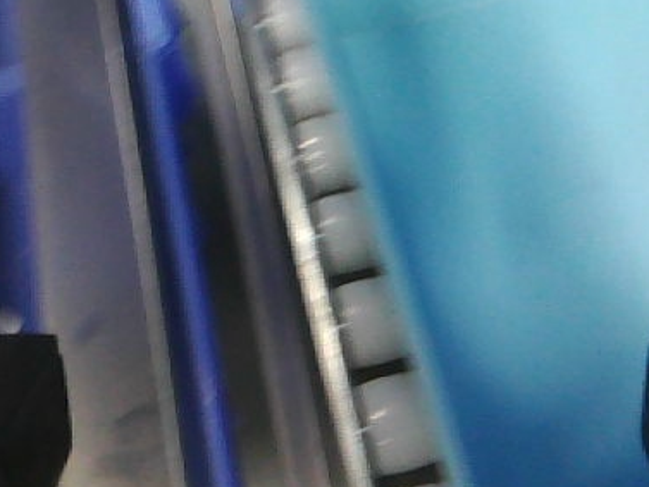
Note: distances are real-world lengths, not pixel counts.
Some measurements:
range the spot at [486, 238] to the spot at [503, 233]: 0.006 meters
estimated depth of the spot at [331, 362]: 0.295 meters
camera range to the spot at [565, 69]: 0.324 meters
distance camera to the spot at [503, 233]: 0.298 meters
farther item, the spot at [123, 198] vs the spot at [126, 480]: the spot at [123, 198]
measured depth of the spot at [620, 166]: 0.306 meters
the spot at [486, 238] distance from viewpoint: 0.298 meters
